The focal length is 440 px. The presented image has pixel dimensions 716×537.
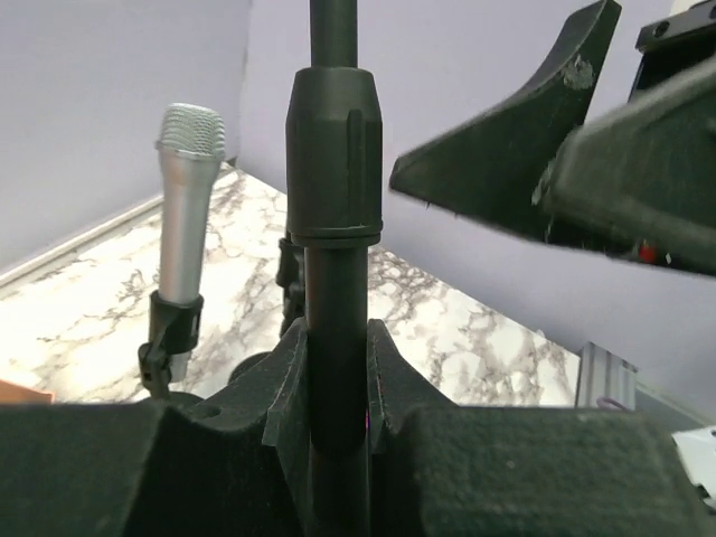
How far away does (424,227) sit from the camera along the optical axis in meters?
0.778

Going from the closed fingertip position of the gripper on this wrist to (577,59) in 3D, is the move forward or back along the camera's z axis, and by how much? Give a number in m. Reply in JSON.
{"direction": "forward", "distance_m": 0.020}

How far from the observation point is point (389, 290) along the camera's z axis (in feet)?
2.368

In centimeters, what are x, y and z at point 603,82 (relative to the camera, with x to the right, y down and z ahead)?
(30.6, -24.3, 54.9)

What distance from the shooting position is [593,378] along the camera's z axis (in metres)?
0.701

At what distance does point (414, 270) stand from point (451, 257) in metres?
0.071

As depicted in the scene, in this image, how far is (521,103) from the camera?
0.164m

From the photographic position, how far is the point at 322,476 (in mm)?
101

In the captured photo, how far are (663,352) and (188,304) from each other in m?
0.723

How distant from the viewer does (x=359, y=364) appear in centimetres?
10.2

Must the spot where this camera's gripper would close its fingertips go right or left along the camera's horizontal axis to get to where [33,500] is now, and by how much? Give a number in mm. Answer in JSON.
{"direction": "left", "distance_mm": 16}

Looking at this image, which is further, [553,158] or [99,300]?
[99,300]

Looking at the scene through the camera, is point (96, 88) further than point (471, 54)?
No

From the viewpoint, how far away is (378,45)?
652 mm

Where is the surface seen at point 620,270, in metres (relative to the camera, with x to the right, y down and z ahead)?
(0.395, -0.006, 0.664)

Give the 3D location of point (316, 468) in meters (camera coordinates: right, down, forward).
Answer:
(-0.009, 0.039, 0.088)

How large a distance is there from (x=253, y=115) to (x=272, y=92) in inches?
2.68

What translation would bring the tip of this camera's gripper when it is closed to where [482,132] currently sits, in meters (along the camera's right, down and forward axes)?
(0.051, -0.071, 0.011)

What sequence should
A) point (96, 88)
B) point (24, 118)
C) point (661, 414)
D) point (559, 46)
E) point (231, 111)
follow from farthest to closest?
1. point (231, 111)
2. point (661, 414)
3. point (96, 88)
4. point (24, 118)
5. point (559, 46)

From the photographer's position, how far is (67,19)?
1.536 feet

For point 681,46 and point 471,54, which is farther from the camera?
point 471,54

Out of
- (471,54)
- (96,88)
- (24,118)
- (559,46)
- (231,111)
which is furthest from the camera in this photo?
(231,111)

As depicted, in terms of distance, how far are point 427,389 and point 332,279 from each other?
0.124 ft

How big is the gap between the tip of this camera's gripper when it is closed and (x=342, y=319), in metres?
0.037

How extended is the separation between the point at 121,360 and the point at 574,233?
0.507 metres

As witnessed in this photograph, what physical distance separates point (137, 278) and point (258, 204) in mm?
263

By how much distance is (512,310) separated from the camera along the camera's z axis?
783 millimetres
